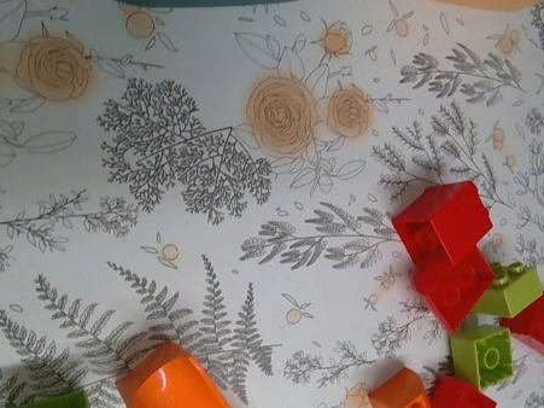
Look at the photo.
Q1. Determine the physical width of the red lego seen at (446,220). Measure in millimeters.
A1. 47 millimeters.

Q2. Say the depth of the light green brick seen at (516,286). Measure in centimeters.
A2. 27.9 centimeters.

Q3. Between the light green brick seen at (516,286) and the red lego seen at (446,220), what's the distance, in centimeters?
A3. 6.9 centimeters.

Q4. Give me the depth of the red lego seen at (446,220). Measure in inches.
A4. 9.9 inches.

